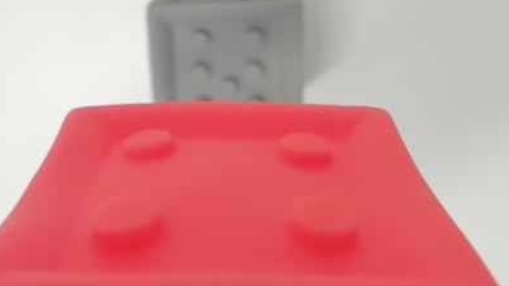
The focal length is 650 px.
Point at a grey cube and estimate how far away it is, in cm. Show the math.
Pixel: (225, 39)
Edges: (149, 43), (302, 40)
Span in the image = √((302 - 149)² + (43 - 40)²) = 153 px
Real span ≈ 5.5 cm
Depth = focal length × real span / span in the image = 650 × 5.5 / 153 = 23.4 cm
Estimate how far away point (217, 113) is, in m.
0.100
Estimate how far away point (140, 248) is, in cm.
7.2
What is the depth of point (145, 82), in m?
0.290
